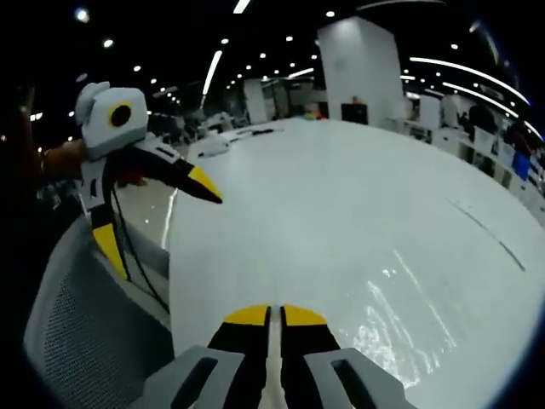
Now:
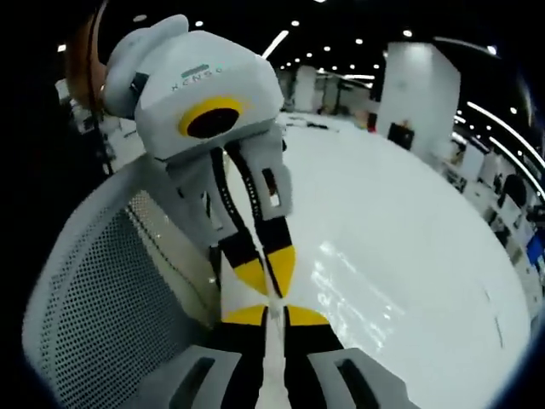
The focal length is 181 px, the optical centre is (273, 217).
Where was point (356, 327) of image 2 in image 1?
hidden
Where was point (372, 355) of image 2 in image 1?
hidden
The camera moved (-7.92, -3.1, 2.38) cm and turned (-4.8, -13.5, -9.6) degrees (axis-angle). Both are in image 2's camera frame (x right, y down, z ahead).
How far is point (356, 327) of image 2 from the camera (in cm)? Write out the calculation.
Match in image 1: hidden, so can't triangulate
Depth by eye ≈ 15.9 cm
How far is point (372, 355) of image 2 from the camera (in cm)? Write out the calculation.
Match in image 1: hidden, so can't triangulate
Depth by eye ≈ 12.7 cm
